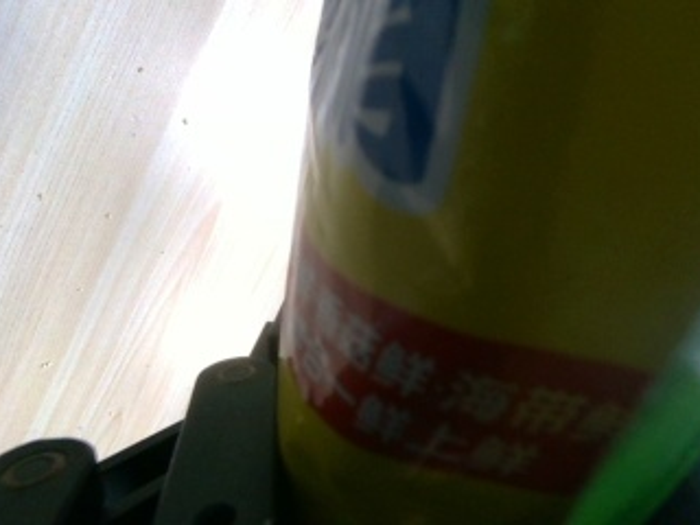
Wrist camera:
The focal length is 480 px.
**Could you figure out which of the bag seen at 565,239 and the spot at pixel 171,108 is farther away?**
spot at pixel 171,108

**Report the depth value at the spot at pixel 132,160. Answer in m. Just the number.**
0.215

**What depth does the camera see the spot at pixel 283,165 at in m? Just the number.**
0.334

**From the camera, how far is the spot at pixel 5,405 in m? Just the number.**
0.220

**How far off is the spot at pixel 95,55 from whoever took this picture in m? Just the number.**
0.178

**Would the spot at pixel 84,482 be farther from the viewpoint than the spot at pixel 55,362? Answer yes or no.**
no

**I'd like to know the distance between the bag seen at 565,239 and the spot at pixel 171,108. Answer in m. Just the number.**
0.213

